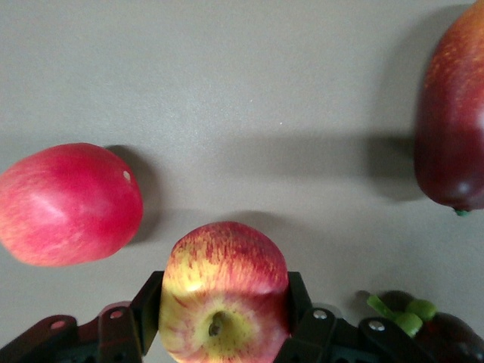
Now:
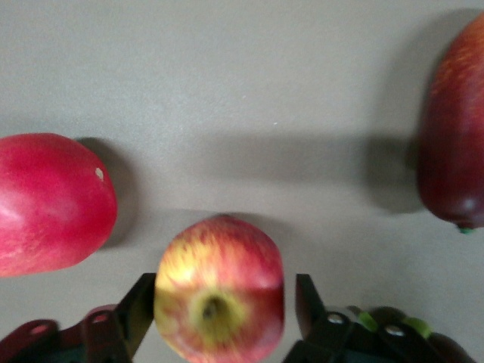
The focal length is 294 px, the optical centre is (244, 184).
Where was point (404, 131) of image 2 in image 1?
[402, 124]
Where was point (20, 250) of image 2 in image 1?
[65, 242]
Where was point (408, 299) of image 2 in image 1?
[416, 283]
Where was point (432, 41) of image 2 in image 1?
[425, 38]
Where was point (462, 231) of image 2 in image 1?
[459, 213]
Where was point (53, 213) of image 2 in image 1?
[90, 210]
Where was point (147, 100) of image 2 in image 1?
[165, 109]
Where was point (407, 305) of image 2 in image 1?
[415, 289]
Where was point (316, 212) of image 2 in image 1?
[323, 203]
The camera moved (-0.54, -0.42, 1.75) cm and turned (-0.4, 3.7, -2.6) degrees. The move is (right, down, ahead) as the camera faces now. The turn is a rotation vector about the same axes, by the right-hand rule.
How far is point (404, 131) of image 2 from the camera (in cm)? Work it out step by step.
Match in image 1: (402, 124)
Lens distortion: small
Without the rotation = (402, 124) rotated by (0.4, -3.7, 2.6) degrees = (381, 130)
Parallax in x = 381 - 404 = -23 px
Pixels from centre = 381 - 244 = 137 px
Depth = (focal length · move right - pixels from centre · move ahead) / parallax = (294 · (-0.54) - 137 · 1.75) / (-23) = (-158.76 - 239.75) / (-23) = -398.51 / (-23) = 17.3 cm
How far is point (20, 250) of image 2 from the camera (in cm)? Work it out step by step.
Match in image 1: (65, 242)
Lens distortion: small
Without the rotation = (65, 242) rotated by (0.4, -3.7, 2.6) degrees = (36, 233)
Parallax in y = 233 - 250 = -17 px
Pixels from centre = 233 - 184 = 49 px
Depth = (focal length · move down - pixels from centre · move ahead) / parallax = (294 · (-0.42) - 49 · 1.75) / (-17) = (-123.48 - 85.75) / (-17) = -209.23 / (-17) = 12.3 cm
